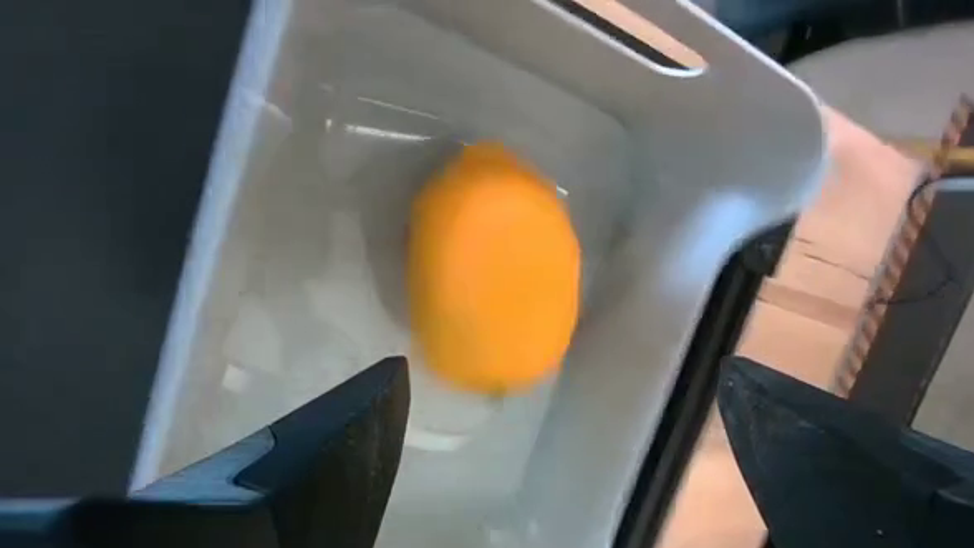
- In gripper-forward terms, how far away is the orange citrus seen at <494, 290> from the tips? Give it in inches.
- Approx. 2.6 in
